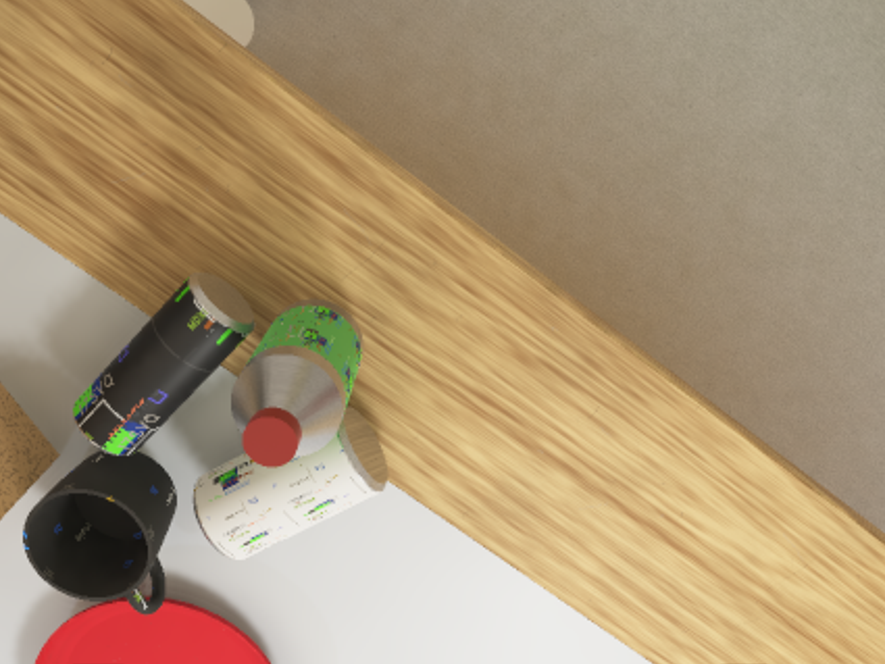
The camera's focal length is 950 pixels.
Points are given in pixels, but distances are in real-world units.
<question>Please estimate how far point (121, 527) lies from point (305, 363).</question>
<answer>Around 26 cm</answer>
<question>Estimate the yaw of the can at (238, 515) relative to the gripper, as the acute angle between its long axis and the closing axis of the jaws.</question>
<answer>Around 30°</answer>
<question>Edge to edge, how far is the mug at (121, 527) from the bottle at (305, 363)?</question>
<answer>Around 11 cm</answer>
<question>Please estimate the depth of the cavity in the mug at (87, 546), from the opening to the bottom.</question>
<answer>Around 7 cm</answer>
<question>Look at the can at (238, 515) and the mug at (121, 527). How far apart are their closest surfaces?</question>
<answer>Around 3 cm</answer>
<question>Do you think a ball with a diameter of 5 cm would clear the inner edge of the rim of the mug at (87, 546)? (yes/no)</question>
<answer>Yes</answer>
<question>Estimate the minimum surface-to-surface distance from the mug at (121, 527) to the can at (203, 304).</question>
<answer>Around 1 cm</answer>
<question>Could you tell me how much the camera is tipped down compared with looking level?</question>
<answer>Around 71°</answer>
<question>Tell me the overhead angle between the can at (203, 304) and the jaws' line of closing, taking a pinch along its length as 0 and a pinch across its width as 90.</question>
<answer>Around 46°</answer>
